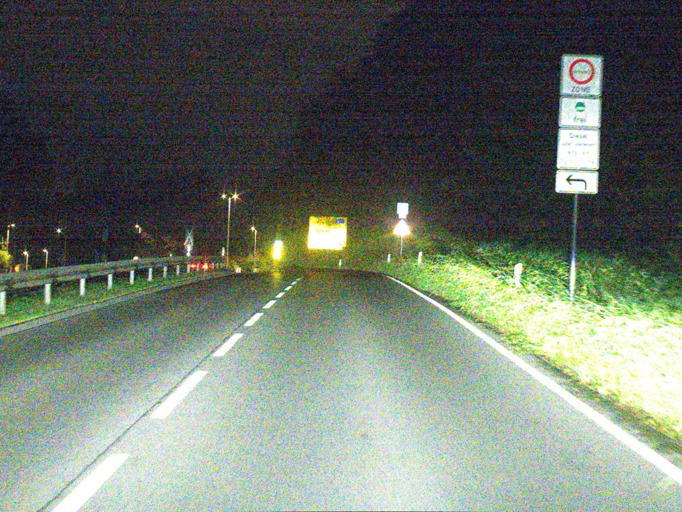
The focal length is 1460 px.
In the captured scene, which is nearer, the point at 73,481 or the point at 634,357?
the point at 73,481

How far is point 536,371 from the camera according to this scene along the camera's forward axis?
1616 cm

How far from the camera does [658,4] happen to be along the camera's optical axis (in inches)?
1072

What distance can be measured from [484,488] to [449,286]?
2879cm

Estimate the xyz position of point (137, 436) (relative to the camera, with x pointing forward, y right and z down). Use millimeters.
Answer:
(10956, -1525, 1342)

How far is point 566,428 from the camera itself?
11.5 metres

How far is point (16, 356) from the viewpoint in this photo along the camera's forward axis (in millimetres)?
18336

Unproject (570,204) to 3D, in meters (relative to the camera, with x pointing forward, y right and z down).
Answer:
(26.83, 4.22, -0.95)

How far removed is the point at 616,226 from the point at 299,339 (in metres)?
6.85

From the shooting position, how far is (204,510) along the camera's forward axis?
26.4 ft

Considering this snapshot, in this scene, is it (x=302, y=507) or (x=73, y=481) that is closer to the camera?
(x=302, y=507)

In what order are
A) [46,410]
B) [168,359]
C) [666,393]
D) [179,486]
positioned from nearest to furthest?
[179,486] → [666,393] → [46,410] → [168,359]

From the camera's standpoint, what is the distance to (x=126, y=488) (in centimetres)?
873

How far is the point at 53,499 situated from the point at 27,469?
3.62 ft

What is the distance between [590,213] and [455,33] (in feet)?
124

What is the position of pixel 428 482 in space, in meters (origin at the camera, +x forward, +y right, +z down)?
(8.97, 0.54, 1.38)

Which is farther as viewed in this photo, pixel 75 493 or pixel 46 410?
pixel 46 410

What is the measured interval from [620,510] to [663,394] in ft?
13.2

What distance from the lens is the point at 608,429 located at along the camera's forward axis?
11.4 metres

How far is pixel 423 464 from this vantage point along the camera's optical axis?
972cm

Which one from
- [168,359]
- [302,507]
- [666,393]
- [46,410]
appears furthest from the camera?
[168,359]

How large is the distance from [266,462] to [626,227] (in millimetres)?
16445

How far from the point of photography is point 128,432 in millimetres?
11177
